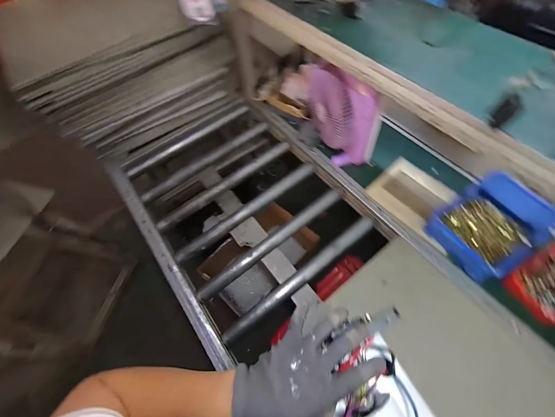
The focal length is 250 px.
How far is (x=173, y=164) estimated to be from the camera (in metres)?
1.789

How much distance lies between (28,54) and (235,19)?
818 millimetres

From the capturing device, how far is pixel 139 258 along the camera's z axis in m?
1.516

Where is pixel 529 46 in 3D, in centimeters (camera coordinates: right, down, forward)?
(52.9, -33.9, 51.8)

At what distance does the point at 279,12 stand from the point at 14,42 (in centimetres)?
102.6

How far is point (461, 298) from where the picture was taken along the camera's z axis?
70.6cm

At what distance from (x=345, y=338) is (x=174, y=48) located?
1067mm

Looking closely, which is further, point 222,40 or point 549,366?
point 222,40

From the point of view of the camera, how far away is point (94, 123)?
3.014ft

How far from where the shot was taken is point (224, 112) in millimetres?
1145

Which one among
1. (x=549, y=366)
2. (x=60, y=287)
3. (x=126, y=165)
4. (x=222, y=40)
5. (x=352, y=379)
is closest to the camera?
(x=352, y=379)

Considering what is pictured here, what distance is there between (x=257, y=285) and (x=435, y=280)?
2.867 feet

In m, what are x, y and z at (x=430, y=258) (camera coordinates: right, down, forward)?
(0.461, 0.150, 0.746)

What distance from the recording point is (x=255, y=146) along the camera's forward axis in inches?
53.57

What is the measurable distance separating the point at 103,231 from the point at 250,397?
2058mm

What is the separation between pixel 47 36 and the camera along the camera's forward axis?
0.982m

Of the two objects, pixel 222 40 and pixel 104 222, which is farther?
pixel 104 222

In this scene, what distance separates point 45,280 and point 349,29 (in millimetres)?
2183

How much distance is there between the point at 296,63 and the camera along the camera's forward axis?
3.757 feet

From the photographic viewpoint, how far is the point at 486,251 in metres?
0.718

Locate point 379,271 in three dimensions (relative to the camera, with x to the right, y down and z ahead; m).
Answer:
(0.296, 0.184, 0.717)

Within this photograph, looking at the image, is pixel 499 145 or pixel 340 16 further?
pixel 340 16

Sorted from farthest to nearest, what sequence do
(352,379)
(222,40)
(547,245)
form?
(222,40) > (547,245) > (352,379)
